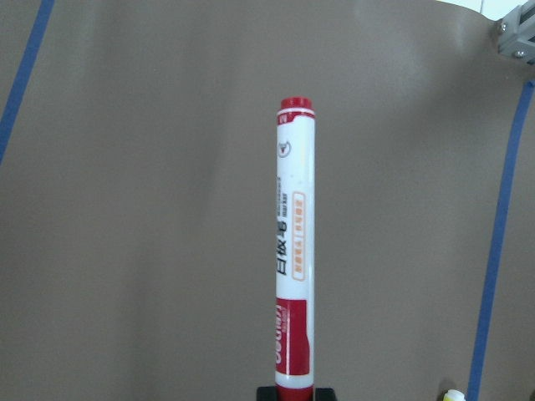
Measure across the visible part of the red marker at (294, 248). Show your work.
Actual size ≈ 1.3 cm
Endpoints: (277, 248), (313, 249)
Size in pixels = √((313 − 277)² + (249 − 248)²) = 36 px
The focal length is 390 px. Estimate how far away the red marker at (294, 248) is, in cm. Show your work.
Distance = focal length × actual size ÷ size in pixels = 390 × 1.3 ÷ 36 = 14.1 cm
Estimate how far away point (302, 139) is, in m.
0.136
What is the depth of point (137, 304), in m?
0.289
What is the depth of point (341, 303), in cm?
30.2
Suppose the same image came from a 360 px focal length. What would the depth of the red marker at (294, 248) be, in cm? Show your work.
Distance = focal length × actual size ÷ size in pixels = 360 × 1.3 ÷ 36 = 13.0 cm
